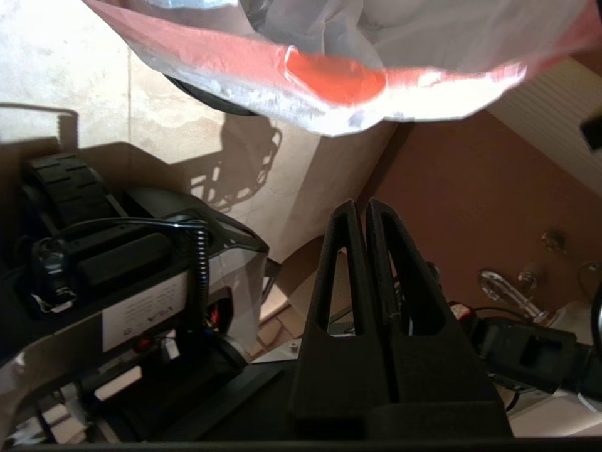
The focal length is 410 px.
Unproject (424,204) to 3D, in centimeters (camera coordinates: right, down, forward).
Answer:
(38.8, -6.7, 127.4)

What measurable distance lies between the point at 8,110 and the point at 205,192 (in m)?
0.382

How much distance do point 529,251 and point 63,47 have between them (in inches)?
41.29

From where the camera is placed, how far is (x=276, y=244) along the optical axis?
4.161 feet

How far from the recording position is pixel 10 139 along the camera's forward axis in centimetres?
49.1

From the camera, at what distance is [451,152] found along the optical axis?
1165 mm

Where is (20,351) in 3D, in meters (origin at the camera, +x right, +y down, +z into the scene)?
(-0.237, 0.106, 0.360)

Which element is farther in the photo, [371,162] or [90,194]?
[371,162]

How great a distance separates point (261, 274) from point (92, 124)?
11.96 inches

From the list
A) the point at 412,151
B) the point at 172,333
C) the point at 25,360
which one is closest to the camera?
the point at 25,360

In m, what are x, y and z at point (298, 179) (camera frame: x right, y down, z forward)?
(-0.007, -0.119, 1.053)

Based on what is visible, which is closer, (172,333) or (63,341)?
(63,341)

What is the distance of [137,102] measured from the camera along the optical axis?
22.40 inches

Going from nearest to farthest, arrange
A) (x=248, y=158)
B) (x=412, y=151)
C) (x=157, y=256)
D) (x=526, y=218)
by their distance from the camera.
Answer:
(x=157, y=256) → (x=248, y=158) → (x=526, y=218) → (x=412, y=151)

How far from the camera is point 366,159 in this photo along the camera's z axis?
1280 millimetres

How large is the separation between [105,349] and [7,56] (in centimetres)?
31.5

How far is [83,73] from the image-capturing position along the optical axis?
1.619 feet

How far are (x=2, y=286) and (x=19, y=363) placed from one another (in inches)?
2.83

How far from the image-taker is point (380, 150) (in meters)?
1.295

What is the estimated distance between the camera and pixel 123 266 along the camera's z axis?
427mm

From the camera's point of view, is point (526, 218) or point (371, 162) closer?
point (526, 218)

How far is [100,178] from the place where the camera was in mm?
517

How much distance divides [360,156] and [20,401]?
100.1 cm
